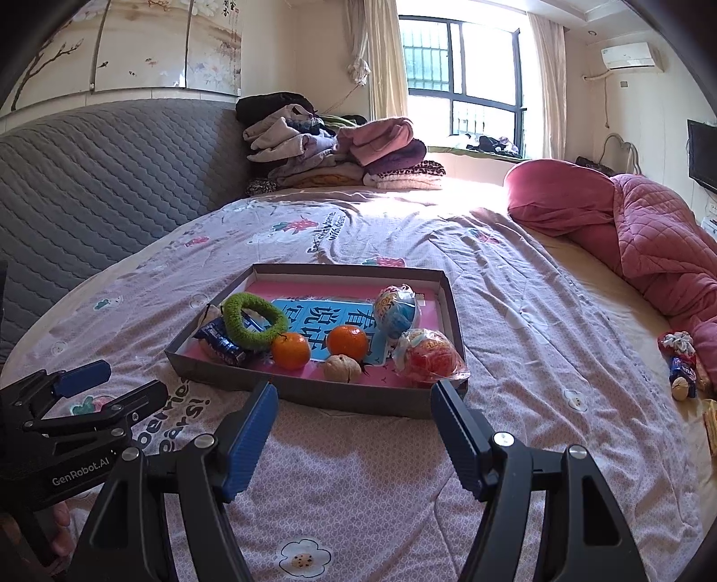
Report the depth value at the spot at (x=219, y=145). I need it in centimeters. approx. 101.8 centimeters
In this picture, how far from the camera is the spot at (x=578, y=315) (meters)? approx. 0.304 meters
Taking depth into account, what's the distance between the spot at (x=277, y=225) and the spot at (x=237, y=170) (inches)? approx. 31.7 inches
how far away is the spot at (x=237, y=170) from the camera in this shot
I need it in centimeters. approx. 115.9 centimeters
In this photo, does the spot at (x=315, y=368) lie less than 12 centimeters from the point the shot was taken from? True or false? false
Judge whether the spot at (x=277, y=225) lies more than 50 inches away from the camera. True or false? false
